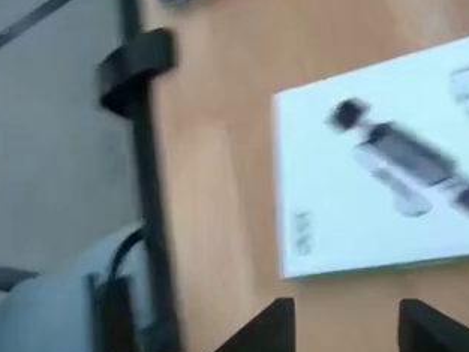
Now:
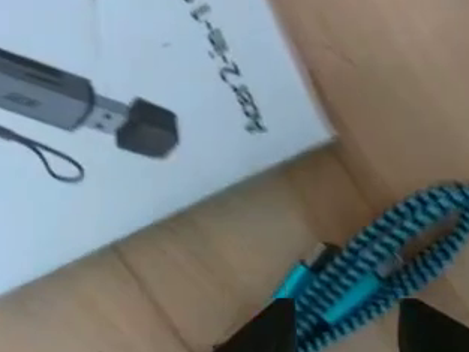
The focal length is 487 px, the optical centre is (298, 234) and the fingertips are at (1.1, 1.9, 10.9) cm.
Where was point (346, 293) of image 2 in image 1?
out of view
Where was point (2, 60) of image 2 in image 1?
[407, 138]
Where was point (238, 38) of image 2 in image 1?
out of view
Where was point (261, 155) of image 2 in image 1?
out of view
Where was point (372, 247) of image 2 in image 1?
out of view
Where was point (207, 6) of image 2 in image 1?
out of view
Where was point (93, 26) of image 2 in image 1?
out of view
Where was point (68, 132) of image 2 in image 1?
[424, 187]
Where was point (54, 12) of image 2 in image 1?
[451, 122]
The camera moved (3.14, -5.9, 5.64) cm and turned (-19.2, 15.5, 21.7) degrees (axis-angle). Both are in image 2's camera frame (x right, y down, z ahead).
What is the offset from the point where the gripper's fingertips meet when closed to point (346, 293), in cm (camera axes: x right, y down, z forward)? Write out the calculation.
In image 1: out of view, so can't triangulate
Depth ≈ 11.9 cm
Right of the camera = (x - centre x) × depth / focal length = (346 - 298) × 11.9 / 487 = 1.2 cm
Down from the camera = (y - centre y) × depth / focal length = (293 - 234) × 11.9 / 487 = 1.4 cm
Offset = (right, down, depth) - fingertips = (1.2, 1.4, 11.9) - (1.1, 1.9, 10.9) = (0.1, -0.5, 1.0) cm
Between the fingers? maybe
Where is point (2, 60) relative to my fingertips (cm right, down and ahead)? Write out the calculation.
In image 1: (407, 138)
Lens distortion: small
Without the rotation = (407, 138) rotated by (19.2, -15.5, -21.7) degrees = (199, -59)
Disparity in x = 199 - 2 = 197 px
Pixels from centre = 199 - 298 = -99 px
Depth = (focal length × move right - pixels from centre × move ahead) / disparity = (487 × 3.14 - (-99) × 5.64) / 197 = (1529.18 - (-558.36)) / 197 = 2087.54 / 197 = 10.6 cm
Right of the camera = (x - centre x) × depth / focal length = (2 - 298) × 10.6 / 487 = -6.4 cm
Down from the camera = (y - centre y) × depth / focal length = (60 - 234) × 10.6 / 487 = -3.8 cm
Offset = (right, down, depth) - fingertips = (-6.4, -3.8, 10.6) - (1.1, 1.9, 10.9) = (-7.5, -5.7, -0.3) cm
Between the fingers? no
